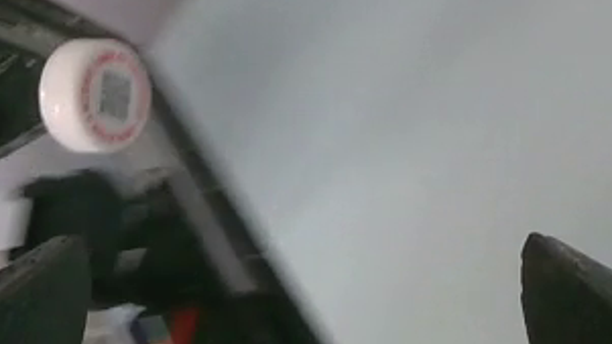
(1) To grasp the white cap at (94, 86), what opening width is needed? (Unit: centimetres) No need to be exact. Digits only.
Solution: 3
(2) Estimate how far from the lens the white cap at (94, 86) is. (Unit: centimetres) No need to be exact. Digits only.
Solution: 21
